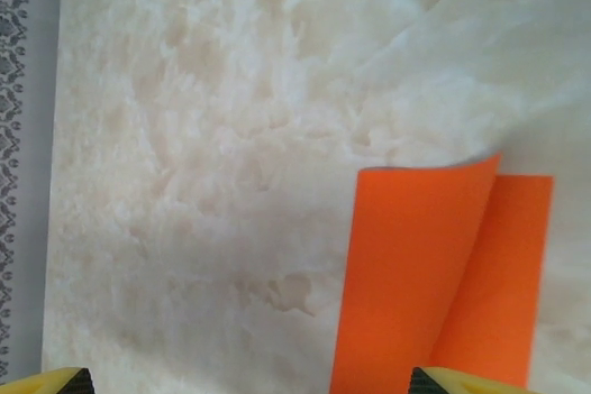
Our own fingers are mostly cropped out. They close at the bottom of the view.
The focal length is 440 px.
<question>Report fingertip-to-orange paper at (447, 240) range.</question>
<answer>About 160 millimeters.</answer>
